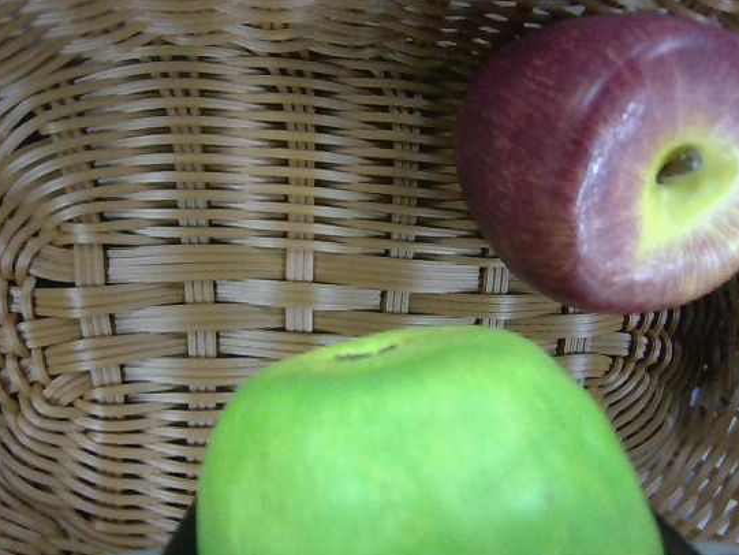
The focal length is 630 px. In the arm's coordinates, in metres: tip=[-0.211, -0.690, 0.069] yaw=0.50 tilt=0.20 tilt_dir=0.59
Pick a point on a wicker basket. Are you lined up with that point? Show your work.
Wicker basket: at (189, 182)
Going straight down, the gripper lands at: (365, 421)
Error right in the picture ≈ -0.054 m
Error up in the picture ≈ 0.081 m
Picture right, in the arm's axes = (cos(yaw), sin(yaw)) = (cos(0.50), sin(0.50)) = (0.878, 0.479)
Picture up, in the arm's axes = (-sin(yaw), cos(yaw)) = (-0.479, 0.878)
Move = error right × picture right + error up × picture up = -0.054 × (0.878, 0.479) + 0.081 × (-0.479, 0.878) = (-0.086, 0.045) m
Target = tip + move = (-0.211, -0.690) + (-0.086, 0.045) = (-0.297, -0.645) m
Length of the move = √((-0.086)² + 0.045²) = 0.097 m
Lined up (within 0.02 m)? 0.097 ≥ 0.02, so no
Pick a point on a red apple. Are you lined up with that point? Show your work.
Red apple: at (623, 141)
Going straight down, the gripper lands at: (365, 421)
Error right in the picture ≈ 0.045 m
Error up in the picture ≈ 0.086 m
Picture right, in the arm's axes = (cos(yaw), sin(yaw)) = (cos(0.50), sin(0.50)) = (0.878, 0.479)
Picture up, in the arm's axes = (-sin(yaw), cos(yaw)) = (-0.479, 0.878)
Move = error right × picture right + error up × picture up = 0.045 × (0.878, 0.479) + 0.086 × (-0.479, 0.878) = (-0.002, 0.097) m
Target = tip + move = (-0.211, -0.690) + (-0.002, 0.097) = (-0.213, -0.593) m
Length of the move = √((-0.002)² + 0.097²) = 0.097 m
Lined up (within 0.02 m)? 0.097 ≥ 0.02, so no
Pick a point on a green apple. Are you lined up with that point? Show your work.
Green apple: at (422, 455)
Going straight down, the gripper lands at: (365, 421)
Error right in the picture ≈ -0.008 m (as if seen from straight overhead; perspective puts the point's pixel right of the landing spot)
Error up in the picture ≈ 0.026 m (as if seen from straight overhead; perspective puts the point's pixel below the landing spot)
Picture right, in the arm's axes = (cos(yaw), sin(yaw)) = (cos(0.50), sin(0.50)) = (0.878, 0.479)
Picture up, in the arm's axes = (-sin(yaw), cos(yaw)) = (-0.479, 0.878)
Move = error right × picture right + error up × picture up = -0.008 × (0.878, 0.479) + 0.026 × (-0.479, 0.878) = (-0.019, 0.019) m
Target = tip + move = (-0.211, -0.690) + (-0.019, 0.019) = (-0.230, -0.671) m
Length of the move = √((-0.019)² + 0.019²) = 0.027 m
Lined up (within 0.02 m)? 0.027 ≥ 0.02, so no
